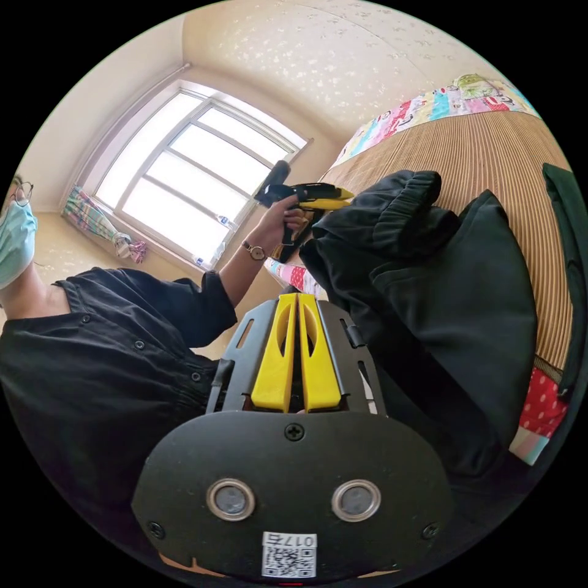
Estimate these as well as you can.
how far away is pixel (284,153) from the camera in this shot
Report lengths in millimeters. 1740 mm
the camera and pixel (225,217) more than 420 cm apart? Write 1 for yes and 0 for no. 0
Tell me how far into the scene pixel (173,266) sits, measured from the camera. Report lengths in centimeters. 159.2 cm
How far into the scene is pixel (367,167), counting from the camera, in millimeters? 645 mm
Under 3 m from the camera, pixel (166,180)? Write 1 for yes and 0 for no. 1
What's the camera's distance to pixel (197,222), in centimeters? 168.2 cm
